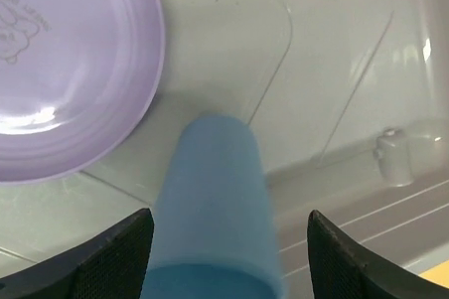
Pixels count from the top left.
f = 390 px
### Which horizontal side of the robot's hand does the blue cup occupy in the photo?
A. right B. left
B

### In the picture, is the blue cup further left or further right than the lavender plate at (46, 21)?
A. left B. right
B

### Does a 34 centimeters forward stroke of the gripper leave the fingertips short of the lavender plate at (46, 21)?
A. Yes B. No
B

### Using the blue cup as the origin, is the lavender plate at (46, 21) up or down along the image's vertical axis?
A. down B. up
B

